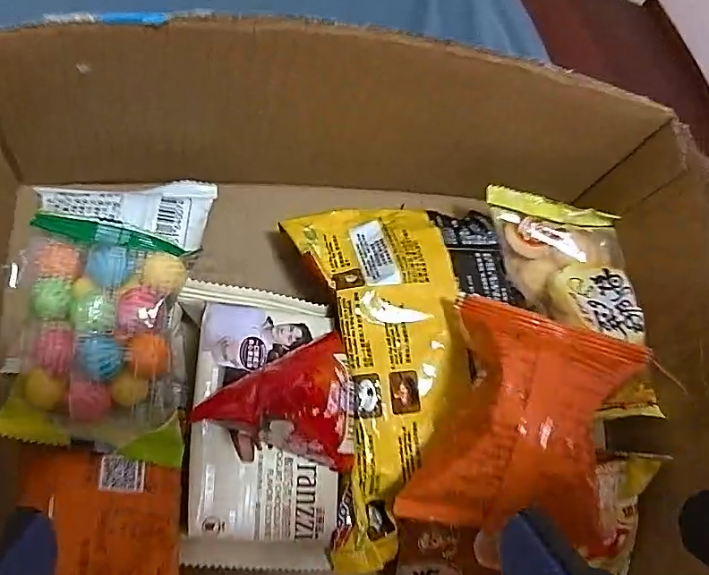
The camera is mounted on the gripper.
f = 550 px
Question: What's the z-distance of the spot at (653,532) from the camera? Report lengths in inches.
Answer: Maybe 9.5 in.

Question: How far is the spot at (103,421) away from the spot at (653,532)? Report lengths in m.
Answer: About 0.270 m, straight-line.

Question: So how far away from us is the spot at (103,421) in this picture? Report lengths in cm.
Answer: 18.8 cm, roughly.

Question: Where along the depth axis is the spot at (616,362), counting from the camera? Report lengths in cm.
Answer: 20.8 cm, roughly.

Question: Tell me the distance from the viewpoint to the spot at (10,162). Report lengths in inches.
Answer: The depth is 8.7 in.

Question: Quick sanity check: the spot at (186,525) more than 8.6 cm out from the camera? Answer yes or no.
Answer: Yes.

